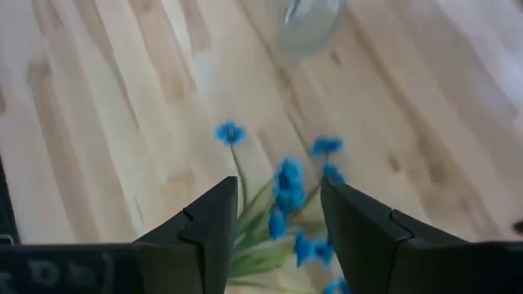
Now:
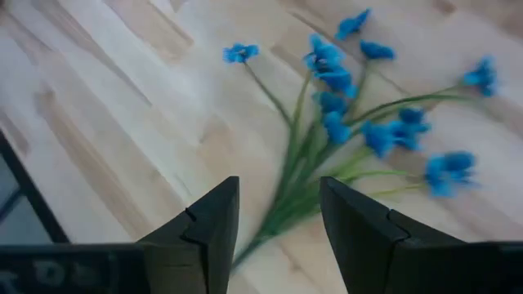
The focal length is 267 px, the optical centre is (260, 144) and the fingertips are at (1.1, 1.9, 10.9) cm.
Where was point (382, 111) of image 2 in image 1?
[317, 227]
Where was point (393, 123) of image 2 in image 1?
[320, 242]
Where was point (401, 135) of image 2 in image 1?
[320, 254]
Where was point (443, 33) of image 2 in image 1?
[386, 184]
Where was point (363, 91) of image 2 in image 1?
[310, 202]
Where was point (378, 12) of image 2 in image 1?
[349, 147]
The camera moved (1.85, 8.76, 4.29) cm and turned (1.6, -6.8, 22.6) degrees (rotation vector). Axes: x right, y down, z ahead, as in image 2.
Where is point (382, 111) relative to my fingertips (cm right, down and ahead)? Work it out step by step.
Same point in image 1: (317, 227)
Lens distortion: small
Without the rotation = (317, 227) rotated by (-1.6, 6.8, -22.6) degrees = (382, 202)
Shift in y = 202 − 111 = 91 px
Pixels from centre = 202 − 144 = 58 px
Depth = (focal length × move down − pixels from centre × move ahead) ÷ shift = (267 × 8.76 − 58 × 4.29) ÷ 91 = (2338.92 − 248.82) ÷ 91 = 2090.1 ÷ 91 = 23.0 cm
Right of the camera = (x − centre x) × depth ÷ focal length = (382 − 260) × 23.0 ÷ 267 = 10.5 cm
Down from the camera = (y − centre y) × depth ÷ focal length = (111 − 144) × 23.0 ÷ 267 = -2.8 cm
From the fingertips = (right, down, depth) − fingertips = (10.5, -2.8, 23.0) − (1.1, 1.9, 10.9) = (9.4, -4.7, 12.1) cm
Between the fingers? no
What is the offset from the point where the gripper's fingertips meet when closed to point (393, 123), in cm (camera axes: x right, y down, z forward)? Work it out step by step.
Same point in image 1: (320, 242)
Lens distortion: small
Without the rotation = (320, 242) rotated by (-1.6, 6.8, -22.6) degrees = (391, 216)
Shift in y = 216 − 123 = 93 px
Pixels from centre = 216 − 144 = 72 px
Depth = (focal length × move down − pixels from centre × move ahead) ÷ shift = (267 × 8.76 − 72 × 4.29) ÷ 93 = (2338.92 − 308.88) ÷ 93 = 2030.04 ÷ 93 = 21.8 cm
Right of the camera = (x − centre x) × depth ÷ focal length = (393 − 260) × 21.8 ÷ 267 = 10.9 cm
Down from the camera = (y − centre y) × depth ÷ focal length = (123 − 144) × 21.8 ÷ 267 = -1.7 cm
From the fingertips = (right, down, depth) − fingertips = (10.9, -1.7, 21.8) − (1.1, 1.9, 10.9) = (9.8, -3.6, 10.9) cm
Between the fingers? no
